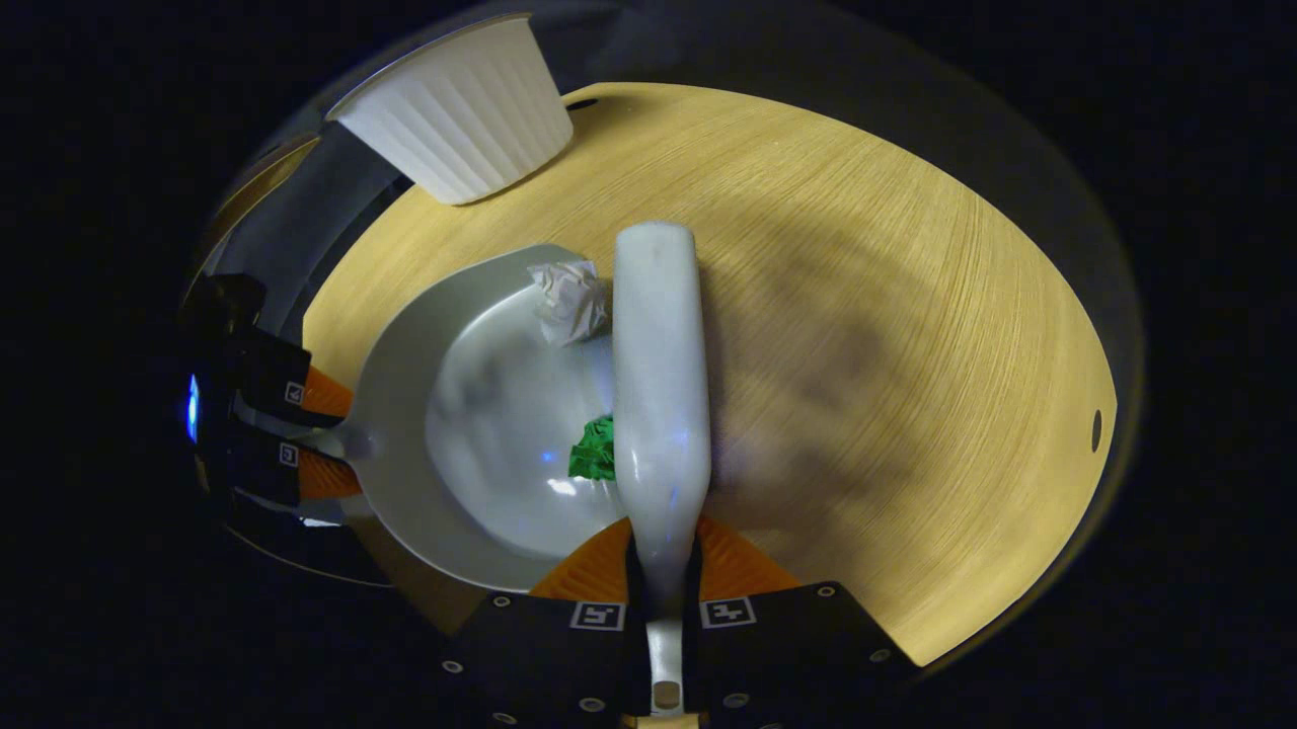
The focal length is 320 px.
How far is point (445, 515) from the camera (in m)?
0.157
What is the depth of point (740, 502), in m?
0.140
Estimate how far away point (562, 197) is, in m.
0.223
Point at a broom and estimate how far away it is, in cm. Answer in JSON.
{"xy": [659, 385], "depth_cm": 11.4}
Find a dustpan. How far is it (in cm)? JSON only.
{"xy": [477, 425], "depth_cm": 17.7}
